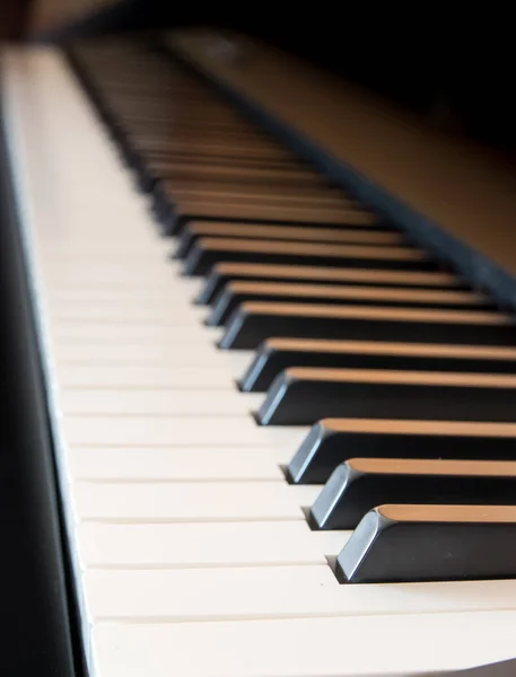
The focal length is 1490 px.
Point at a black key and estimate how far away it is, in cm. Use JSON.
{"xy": [339, 297], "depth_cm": 43.6}
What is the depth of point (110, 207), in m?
0.528
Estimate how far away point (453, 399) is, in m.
0.375
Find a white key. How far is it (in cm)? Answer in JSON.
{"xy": [206, 545], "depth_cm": 32.2}
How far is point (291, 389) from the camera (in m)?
0.371
